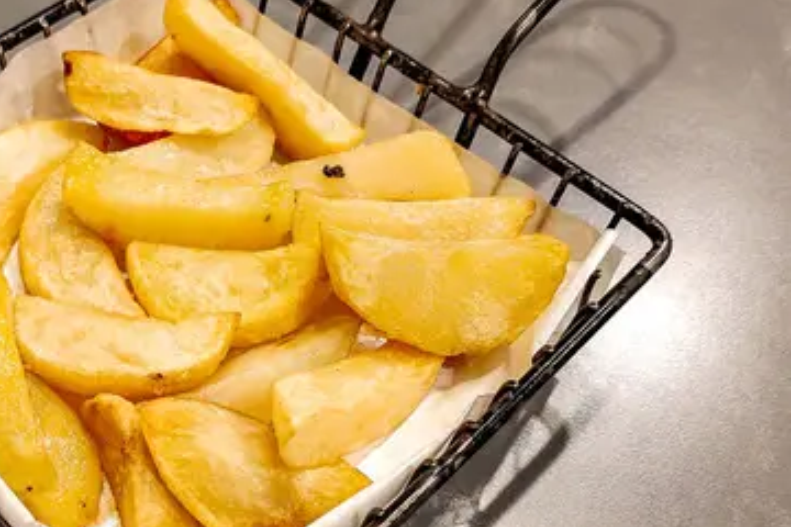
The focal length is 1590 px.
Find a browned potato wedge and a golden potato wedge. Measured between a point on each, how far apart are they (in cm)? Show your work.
Browned potato wedge: at (447, 286), depth ≈ 32.3 cm
Golden potato wedge: at (411, 218), depth ≈ 34.4 cm
Difference across the image ≈ 1.6 cm
Depth difference = 34.4 - 32.3 = 2.1 cm
Distance = √(difference across the image² + depth difference²) = √(1.6² + 2.1²) = 2.6 cm
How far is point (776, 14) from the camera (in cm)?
47.9
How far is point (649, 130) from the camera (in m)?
0.45
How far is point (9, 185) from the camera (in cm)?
36.0
